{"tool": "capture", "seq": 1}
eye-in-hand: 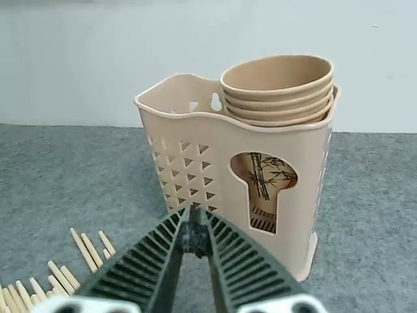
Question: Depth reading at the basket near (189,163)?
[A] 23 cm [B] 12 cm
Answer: A

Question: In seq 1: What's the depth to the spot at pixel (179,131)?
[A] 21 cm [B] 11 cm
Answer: A

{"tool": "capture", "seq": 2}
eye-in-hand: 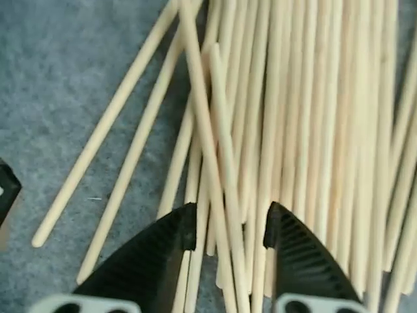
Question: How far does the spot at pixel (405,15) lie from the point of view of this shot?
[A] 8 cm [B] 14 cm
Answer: B

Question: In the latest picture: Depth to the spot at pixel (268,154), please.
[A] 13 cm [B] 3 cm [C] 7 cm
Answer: A

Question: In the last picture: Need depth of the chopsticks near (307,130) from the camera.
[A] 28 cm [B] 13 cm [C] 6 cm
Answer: B

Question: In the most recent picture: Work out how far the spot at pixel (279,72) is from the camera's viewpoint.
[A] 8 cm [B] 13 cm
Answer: B

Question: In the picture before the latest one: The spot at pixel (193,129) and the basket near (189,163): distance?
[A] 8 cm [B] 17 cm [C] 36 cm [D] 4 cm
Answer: D

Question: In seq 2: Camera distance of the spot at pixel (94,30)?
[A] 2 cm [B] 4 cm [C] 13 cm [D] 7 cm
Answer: C

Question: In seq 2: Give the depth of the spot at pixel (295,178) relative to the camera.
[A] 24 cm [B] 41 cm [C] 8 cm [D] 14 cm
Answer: D

